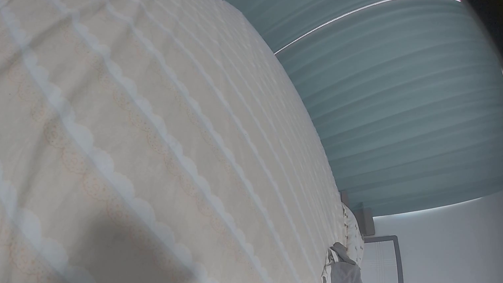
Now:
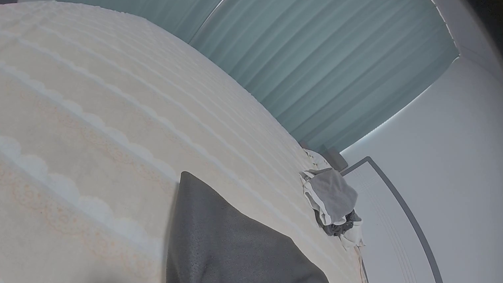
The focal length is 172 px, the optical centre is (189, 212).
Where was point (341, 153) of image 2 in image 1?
[374, 218]
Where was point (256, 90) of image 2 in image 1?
[323, 127]
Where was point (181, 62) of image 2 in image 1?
[274, 109]
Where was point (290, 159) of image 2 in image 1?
[326, 235]
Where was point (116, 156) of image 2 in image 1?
out of view
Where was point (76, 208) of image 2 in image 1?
out of view
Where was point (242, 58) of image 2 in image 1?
[323, 90]
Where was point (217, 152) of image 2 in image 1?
[274, 272]
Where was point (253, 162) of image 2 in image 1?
[296, 265]
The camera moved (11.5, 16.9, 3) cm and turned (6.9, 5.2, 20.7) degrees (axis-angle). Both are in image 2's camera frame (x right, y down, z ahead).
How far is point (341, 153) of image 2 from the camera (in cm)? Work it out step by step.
Match in image 1: (374, 218)
Lens distortion: too large to triangulate
Depth ≈ 130.8 cm
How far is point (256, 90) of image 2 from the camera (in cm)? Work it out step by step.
Match in image 1: (323, 127)
Lens distortion: too large to triangulate
Depth ≈ 121.6 cm
